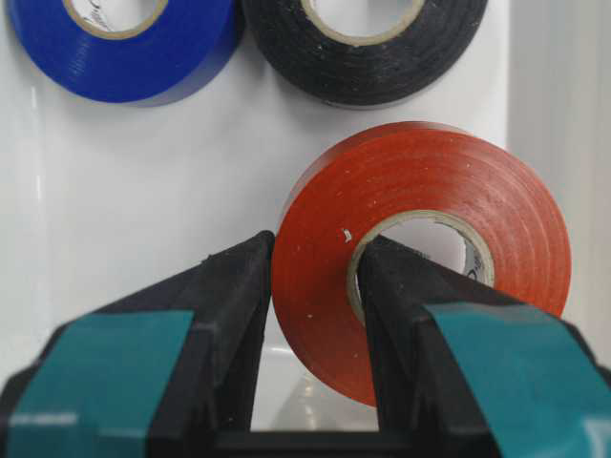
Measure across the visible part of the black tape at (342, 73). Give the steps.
True size: about 5.5 cm
Edges: (263, 53), (461, 53)
Apparent size = 461 - 263 = 198 px
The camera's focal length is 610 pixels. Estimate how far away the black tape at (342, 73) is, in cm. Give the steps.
Distance = focal length * true size / apparent size = 610 * 5.5 / 198 = 16.9 cm
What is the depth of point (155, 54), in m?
0.180
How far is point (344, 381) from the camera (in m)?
0.138
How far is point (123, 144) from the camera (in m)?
0.204
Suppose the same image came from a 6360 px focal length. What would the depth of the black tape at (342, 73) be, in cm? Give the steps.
Distance = focal length * true size / apparent size = 6360 * 5.5 / 198 = 176.7 cm
